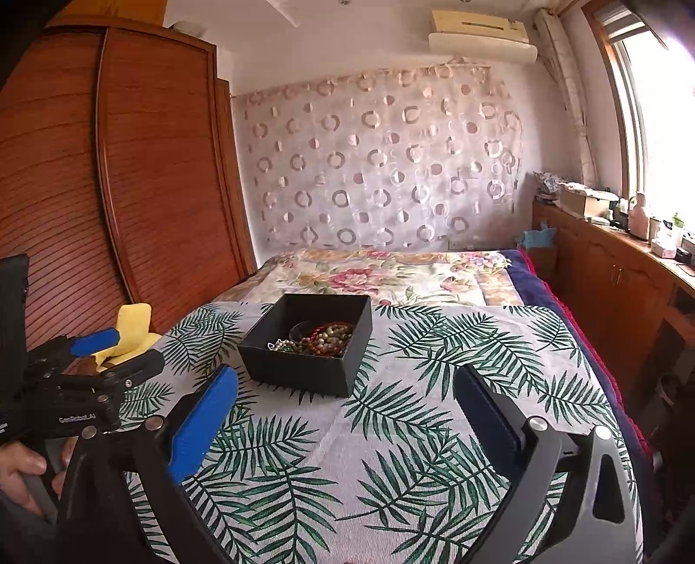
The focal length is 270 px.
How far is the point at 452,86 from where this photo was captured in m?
1.466

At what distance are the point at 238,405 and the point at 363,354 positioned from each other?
0.537 feet

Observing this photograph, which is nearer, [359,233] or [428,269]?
[428,269]

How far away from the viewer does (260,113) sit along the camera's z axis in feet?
6.081

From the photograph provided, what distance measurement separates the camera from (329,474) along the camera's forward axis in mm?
189

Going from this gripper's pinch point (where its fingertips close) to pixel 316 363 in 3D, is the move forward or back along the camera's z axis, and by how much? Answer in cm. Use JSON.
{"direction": "forward", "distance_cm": 12.6}

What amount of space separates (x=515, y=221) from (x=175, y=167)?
2.298 m

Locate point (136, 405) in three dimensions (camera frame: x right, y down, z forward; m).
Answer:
(-0.291, 0.157, 0.260)

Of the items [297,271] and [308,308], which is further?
[297,271]

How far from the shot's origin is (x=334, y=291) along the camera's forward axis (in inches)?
45.05

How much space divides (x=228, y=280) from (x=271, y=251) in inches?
44.42

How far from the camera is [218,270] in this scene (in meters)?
1.268

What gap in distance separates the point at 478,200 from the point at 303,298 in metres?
1.951

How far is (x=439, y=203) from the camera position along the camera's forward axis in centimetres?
193.4

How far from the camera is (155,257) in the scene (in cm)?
86.2

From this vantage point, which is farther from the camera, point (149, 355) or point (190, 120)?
point (190, 120)

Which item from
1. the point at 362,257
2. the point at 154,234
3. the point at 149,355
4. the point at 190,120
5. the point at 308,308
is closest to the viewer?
the point at 149,355

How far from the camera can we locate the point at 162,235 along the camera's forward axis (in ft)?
2.922

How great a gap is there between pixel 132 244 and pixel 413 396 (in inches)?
40.24

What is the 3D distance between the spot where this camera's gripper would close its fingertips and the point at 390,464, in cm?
13.2

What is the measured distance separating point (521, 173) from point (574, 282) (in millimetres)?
977

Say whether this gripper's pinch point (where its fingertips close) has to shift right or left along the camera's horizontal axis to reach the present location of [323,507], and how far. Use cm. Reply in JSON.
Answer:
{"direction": "left", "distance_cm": 1.9}

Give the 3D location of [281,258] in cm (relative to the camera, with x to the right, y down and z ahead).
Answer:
(-37.3, -19.5, 149.8)

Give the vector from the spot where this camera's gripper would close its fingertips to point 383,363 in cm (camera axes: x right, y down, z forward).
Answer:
(4.3, 4.9, 18.2)

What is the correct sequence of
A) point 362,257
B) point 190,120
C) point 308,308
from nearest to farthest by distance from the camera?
point 308,308, point 190,120, point 362,257

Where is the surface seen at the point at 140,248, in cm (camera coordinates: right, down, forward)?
(-77.7, -16.8, 78.1)

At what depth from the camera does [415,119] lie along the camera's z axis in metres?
1.669
